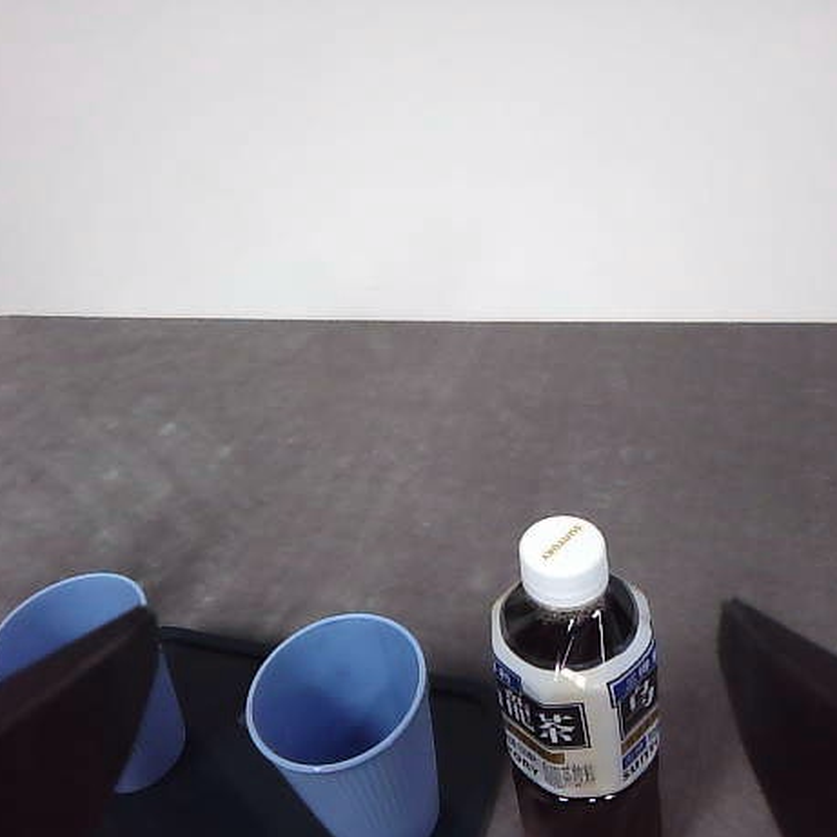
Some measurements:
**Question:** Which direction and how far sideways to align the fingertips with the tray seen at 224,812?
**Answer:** 11.5 centimeters left

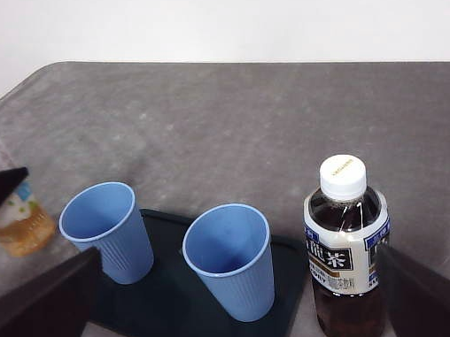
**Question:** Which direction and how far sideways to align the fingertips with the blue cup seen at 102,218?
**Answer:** 16.0 centimeters left

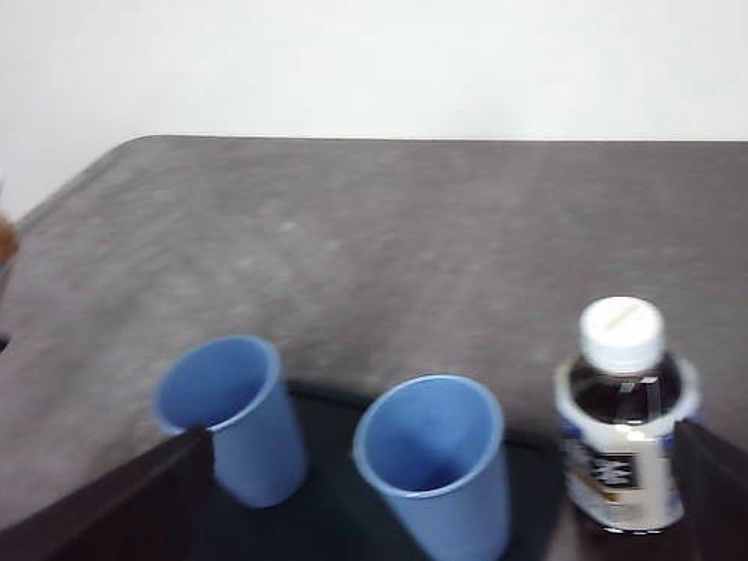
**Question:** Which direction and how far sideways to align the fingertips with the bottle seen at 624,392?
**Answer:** 7.5 centimeters right

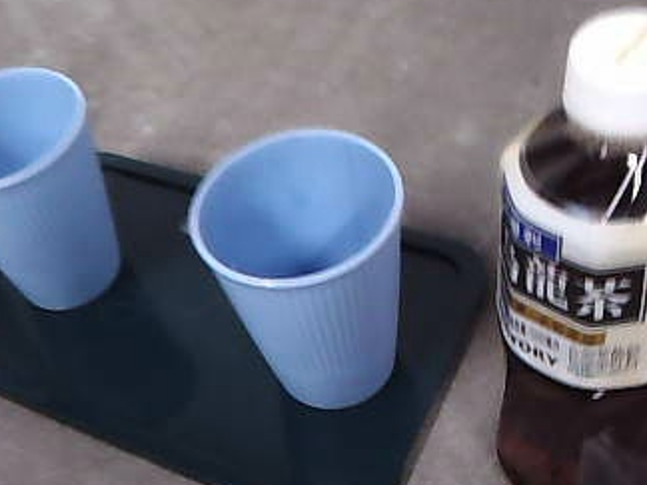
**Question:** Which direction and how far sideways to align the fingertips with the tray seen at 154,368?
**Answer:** 4.5 centimeters left

